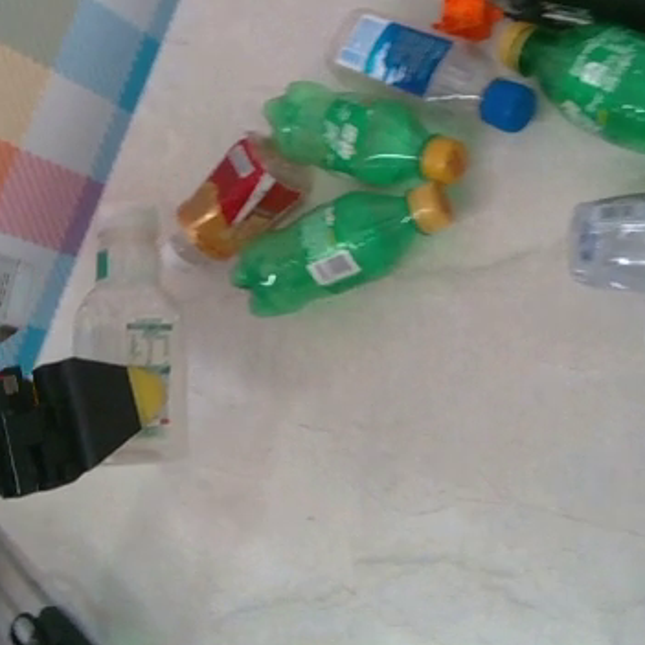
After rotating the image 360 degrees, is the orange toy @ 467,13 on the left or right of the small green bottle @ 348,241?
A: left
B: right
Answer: B
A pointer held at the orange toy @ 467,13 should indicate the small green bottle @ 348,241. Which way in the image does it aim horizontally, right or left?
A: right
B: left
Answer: B
